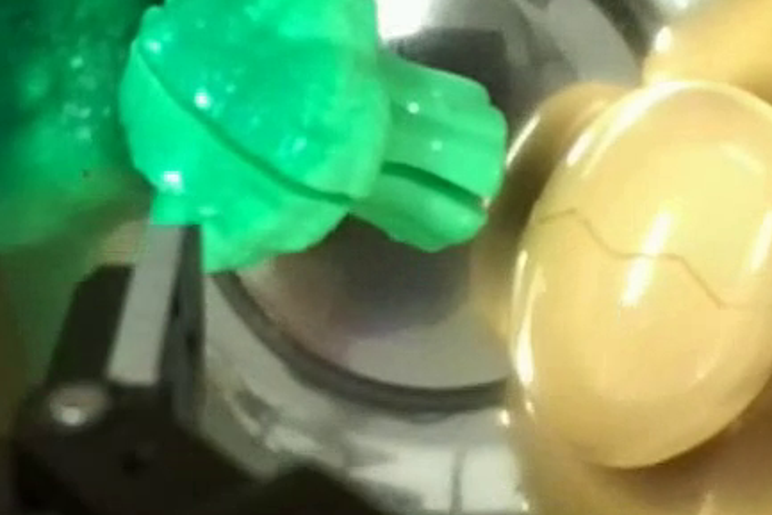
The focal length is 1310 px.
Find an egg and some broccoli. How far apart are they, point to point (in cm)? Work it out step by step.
Egg: pixel (673, 277), depth ~ 19.3 cm
Broccoli: pixel (257, 91), depth ~ 18.6 cm
Gap across the image ~ 6.7 cm
Depth gap = 19.3 - 18.6 = 0.7 cm
Total distance = sqrt(gap across the image**2 + depth gap**2) = sqrt(6.7**2 + 0.7**2) = 6.7 cm
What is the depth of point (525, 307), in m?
0.20
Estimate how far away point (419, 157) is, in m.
0.20
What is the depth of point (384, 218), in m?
0.21
